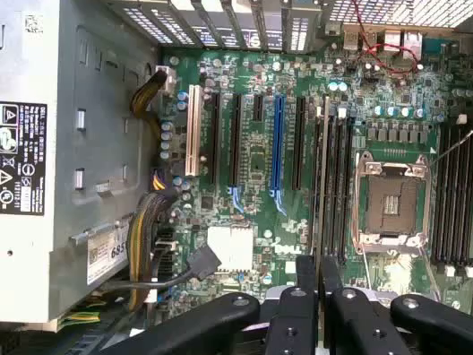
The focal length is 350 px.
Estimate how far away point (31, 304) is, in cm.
20.1
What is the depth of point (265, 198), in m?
0.347
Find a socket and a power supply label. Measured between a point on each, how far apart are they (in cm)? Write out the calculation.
Socket: pixel (393, 206), depth ≈ 34.8 cm
Power supply label: pixel (20, 160), depth ≈ 19.7 cm
Gap across the image ≈ 26.0 cm
Depth gap = 34.8 - 19.7 = 15.1 cm
Distance = sqrt(gap across the image^2 + depth gap^2) = sqrt(26.0^2 + 15.1^2) = 30.1 cm
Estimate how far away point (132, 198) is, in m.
0.305
